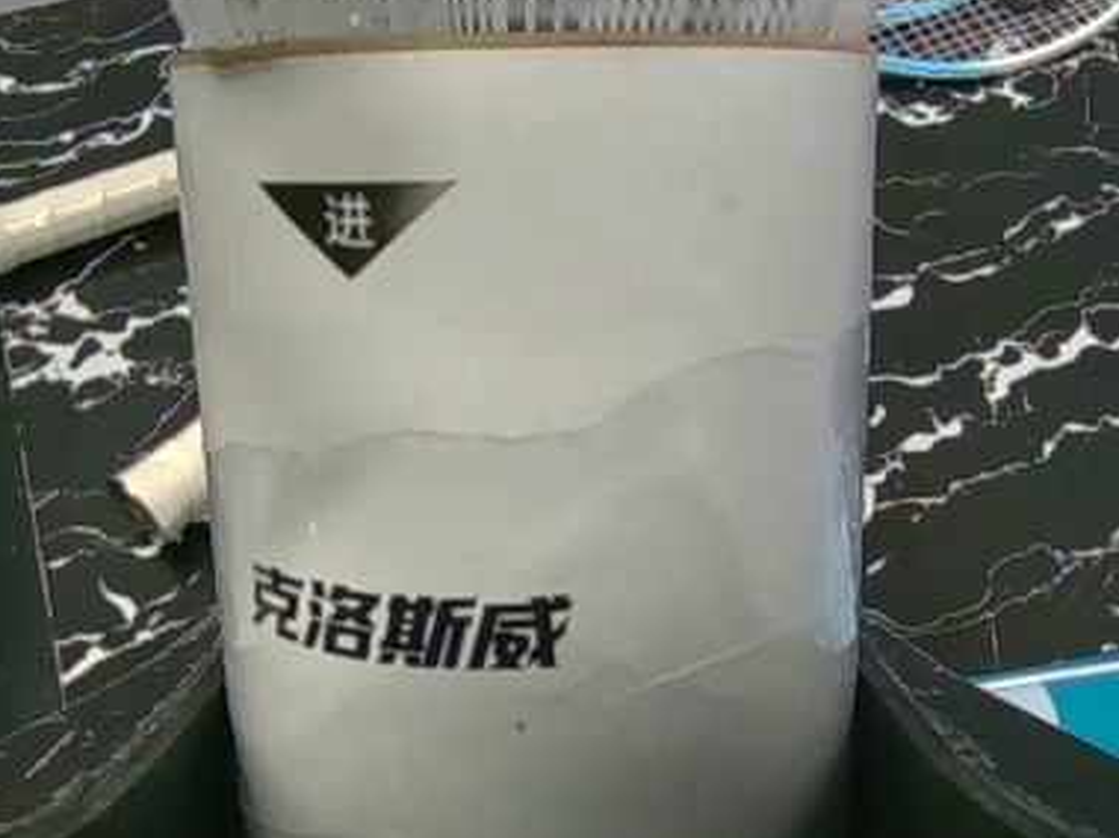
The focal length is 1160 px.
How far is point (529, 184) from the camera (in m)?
0.07
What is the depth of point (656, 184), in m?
0.07
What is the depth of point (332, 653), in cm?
8.4
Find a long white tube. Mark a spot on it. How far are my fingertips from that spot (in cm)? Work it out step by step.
Where the fingertips would meet: at (552, 614), depth ≈ 14.9 cm
Long white tube: at (527, 511), depth ≈ 7.7 cm
Ahead = object depth - fingertip depth = 7.7 - 14.9 = -7.2 cm
Right of the fingertips ≈ -0.1 cm
Down from the fingertips ≈ -1.6 cm
Straight-line distance = sqrt(ahead^2 + right^2 + down^2) = sqrt((-7.2)^2 + (-0.1)^2 + (-1.6)^2) = 7.4 cm
